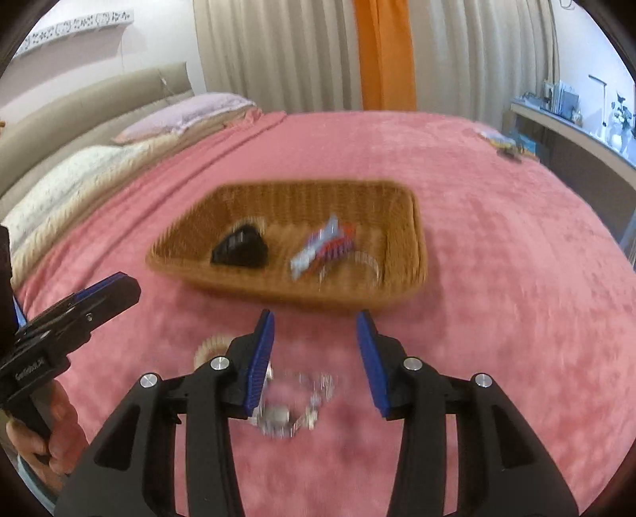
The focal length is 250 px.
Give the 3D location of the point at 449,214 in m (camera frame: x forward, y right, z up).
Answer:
(0.319, 0.194, 0.064)

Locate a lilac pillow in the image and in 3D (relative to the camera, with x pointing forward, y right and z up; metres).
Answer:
[186, 115], at (0.787, -0.541, 0.591)

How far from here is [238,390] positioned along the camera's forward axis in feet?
0.228

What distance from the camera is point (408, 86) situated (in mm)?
1402

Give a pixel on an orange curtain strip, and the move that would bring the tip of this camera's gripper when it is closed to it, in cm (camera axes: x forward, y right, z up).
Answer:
(384,52), offset (111.0, 48.0, 150.8)

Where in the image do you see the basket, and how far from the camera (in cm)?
(413, 239), 19.5 cm

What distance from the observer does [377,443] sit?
13.0 centimetres

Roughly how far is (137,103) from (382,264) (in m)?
1.607

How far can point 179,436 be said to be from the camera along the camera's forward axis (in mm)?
137

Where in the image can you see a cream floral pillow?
(71,179)

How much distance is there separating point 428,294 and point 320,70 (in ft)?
6.253

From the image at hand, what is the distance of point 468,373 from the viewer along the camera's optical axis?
0.155 m

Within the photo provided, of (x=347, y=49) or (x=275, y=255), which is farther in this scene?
(x=347, y=49)

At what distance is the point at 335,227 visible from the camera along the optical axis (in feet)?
0.822

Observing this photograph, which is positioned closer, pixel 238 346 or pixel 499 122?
pixel 238 346

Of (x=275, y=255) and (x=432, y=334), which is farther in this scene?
(x=275, y=255)

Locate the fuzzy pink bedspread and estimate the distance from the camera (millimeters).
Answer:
(497,247), 257 millimeters

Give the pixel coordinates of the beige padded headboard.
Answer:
[91, 100]

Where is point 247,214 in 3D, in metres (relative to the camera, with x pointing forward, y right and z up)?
(0.349, -0.103, 0.065)

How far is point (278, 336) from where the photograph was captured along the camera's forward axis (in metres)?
0.209

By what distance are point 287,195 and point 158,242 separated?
0.179m

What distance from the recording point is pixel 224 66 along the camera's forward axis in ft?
5.049

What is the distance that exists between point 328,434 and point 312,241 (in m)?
0.184
